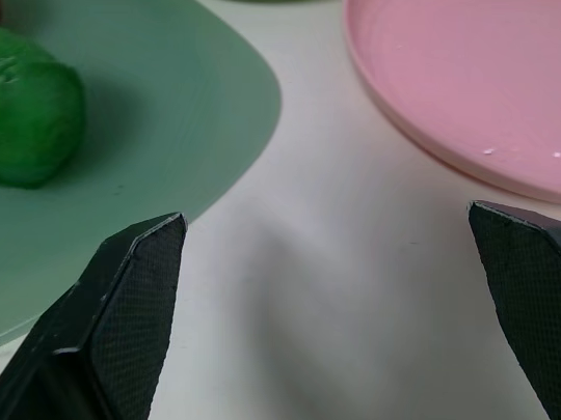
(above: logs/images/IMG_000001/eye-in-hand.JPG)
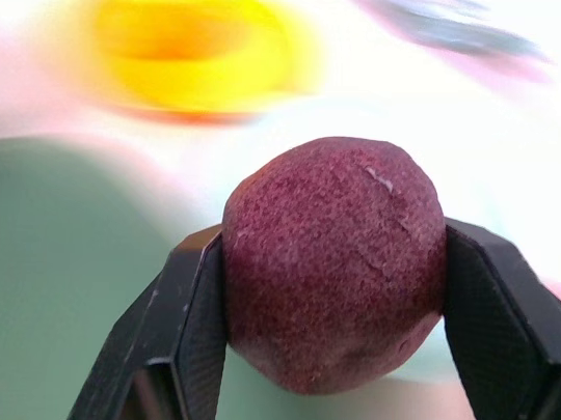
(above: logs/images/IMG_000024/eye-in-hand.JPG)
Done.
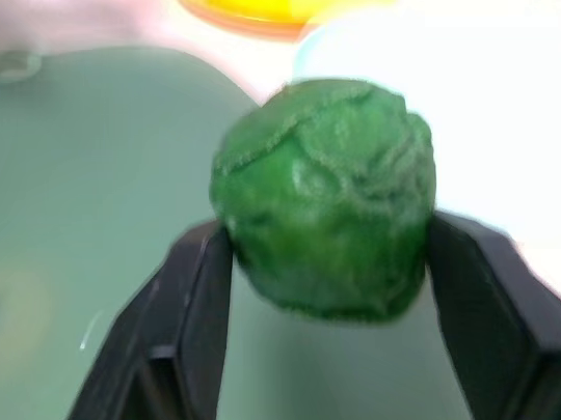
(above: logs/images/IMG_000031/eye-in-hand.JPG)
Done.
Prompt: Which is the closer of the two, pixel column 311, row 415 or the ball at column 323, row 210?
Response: The ball at column 323, row 210

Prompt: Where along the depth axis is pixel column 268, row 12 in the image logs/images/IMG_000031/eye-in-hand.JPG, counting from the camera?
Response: 0.297 m

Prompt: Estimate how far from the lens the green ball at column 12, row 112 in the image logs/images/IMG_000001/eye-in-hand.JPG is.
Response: 0.129 m

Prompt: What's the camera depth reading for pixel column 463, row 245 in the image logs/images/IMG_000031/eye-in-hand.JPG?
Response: 0.076 m

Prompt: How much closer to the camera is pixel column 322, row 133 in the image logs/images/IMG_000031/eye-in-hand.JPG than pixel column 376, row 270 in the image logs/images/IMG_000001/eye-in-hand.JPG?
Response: 0.075 m

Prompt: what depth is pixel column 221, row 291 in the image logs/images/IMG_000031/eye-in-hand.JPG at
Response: 0.083 m

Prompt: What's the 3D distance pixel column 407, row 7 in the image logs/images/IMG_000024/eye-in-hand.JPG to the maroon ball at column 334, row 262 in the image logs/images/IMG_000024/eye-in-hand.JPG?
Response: 0.490 m

